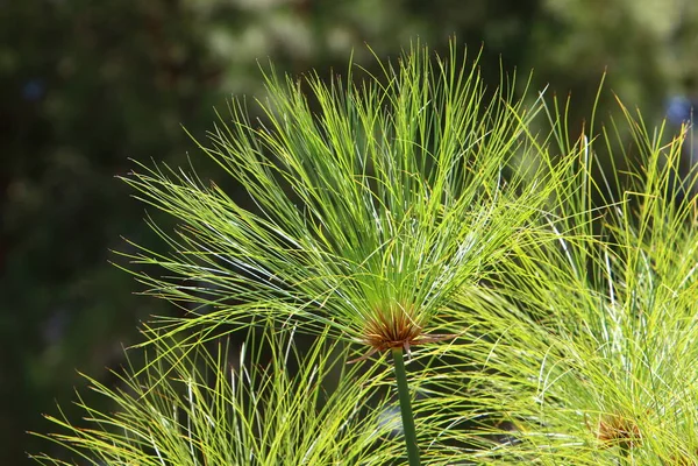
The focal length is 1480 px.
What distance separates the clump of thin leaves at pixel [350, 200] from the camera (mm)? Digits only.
1147
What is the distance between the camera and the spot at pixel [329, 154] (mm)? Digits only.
1157
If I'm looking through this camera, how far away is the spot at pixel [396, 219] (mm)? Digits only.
1176
